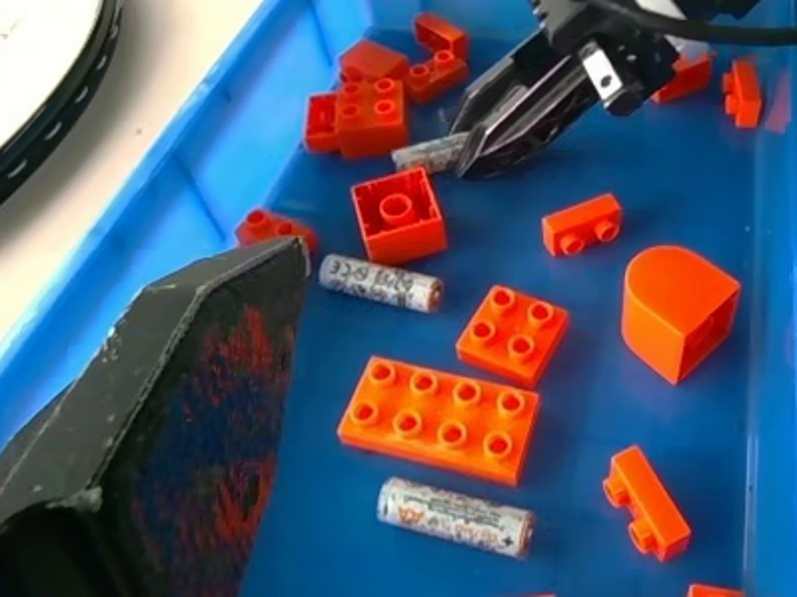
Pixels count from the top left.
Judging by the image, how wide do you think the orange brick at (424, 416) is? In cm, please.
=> ~2.9 cm
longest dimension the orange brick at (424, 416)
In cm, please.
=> ~5.8 cm
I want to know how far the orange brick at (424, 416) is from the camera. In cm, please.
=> ~24.7 cm
